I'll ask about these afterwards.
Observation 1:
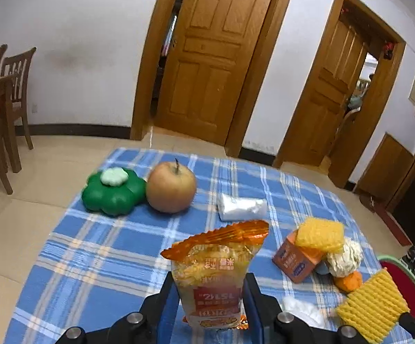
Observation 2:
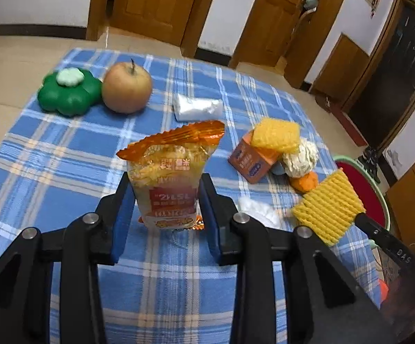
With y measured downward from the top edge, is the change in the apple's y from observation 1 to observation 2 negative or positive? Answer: negative
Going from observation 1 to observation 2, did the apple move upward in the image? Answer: yes
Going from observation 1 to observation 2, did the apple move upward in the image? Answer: yes
